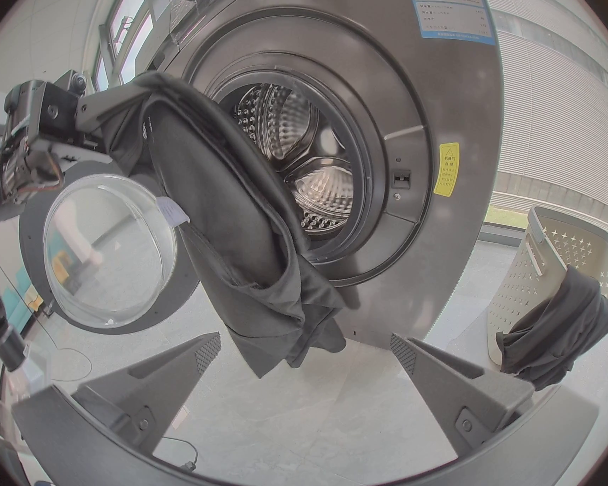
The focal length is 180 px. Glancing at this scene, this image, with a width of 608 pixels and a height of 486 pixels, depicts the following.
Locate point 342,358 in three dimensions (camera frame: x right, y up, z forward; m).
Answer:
(0.107, -0.316, 0.446)

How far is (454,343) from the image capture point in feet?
1.260

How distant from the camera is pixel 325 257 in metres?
0.314

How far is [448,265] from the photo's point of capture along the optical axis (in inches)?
7.80

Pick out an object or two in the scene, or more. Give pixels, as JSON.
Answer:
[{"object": "basket", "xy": [584, 244]}]

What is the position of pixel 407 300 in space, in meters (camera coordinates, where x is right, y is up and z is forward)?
(0.172, -0.096, 0.272)

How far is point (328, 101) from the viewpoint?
15.9 cm

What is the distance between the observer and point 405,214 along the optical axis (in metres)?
0.197

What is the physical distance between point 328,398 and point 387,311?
0.288 metres

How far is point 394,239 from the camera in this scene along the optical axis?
225mm

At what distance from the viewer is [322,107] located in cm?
16.5

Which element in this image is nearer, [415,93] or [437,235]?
[415,93]

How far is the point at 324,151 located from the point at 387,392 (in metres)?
0.655

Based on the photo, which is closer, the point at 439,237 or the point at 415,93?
the point at 415,93

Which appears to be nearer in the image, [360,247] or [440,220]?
[440,220]

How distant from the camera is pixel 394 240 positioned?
225mm

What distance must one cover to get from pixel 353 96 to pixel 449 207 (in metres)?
0.150

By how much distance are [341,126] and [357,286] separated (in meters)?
0.251
